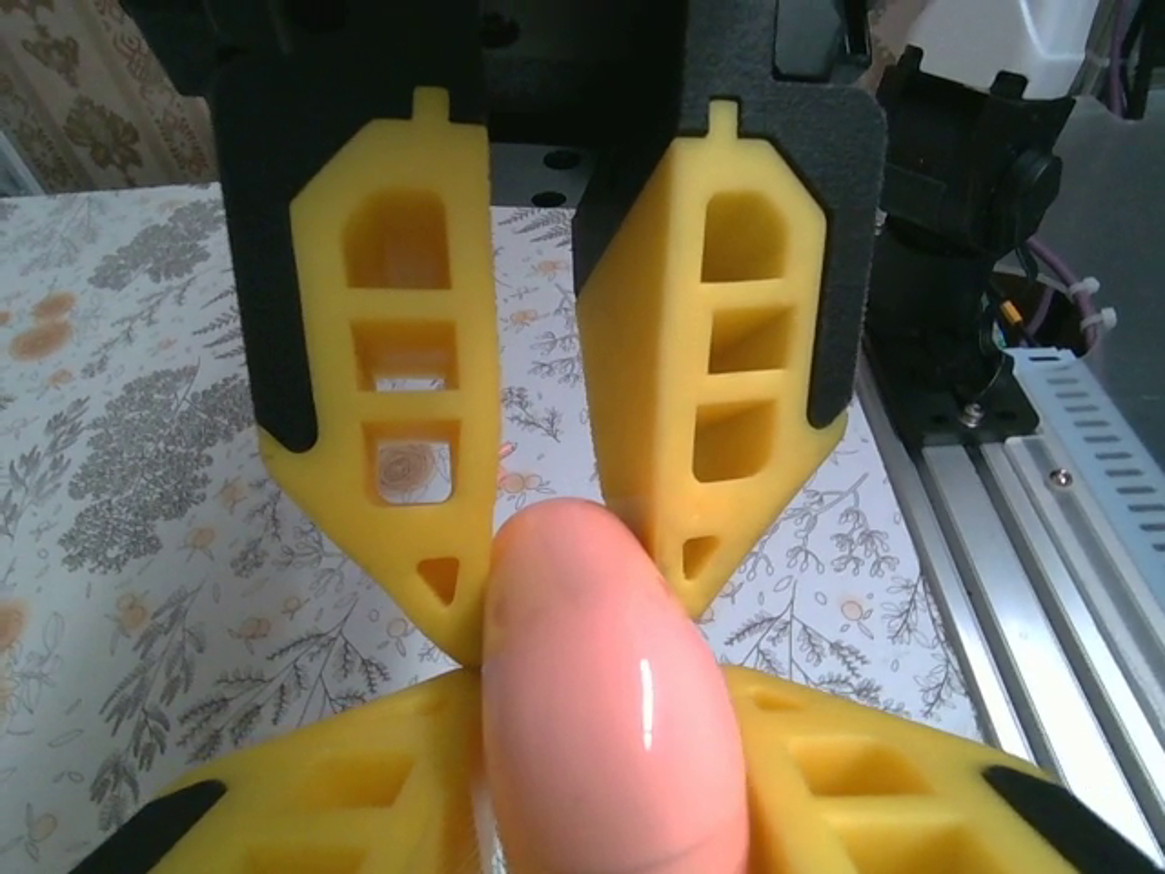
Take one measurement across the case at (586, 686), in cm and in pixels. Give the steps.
Actual size: about 2.4 cm
Edges: (481, 686), (727, 686)
Size in pixels = 727 - 481 = 246 px
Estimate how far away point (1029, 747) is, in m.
0.27
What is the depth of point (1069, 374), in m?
0.40
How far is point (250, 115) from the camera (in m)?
0.07
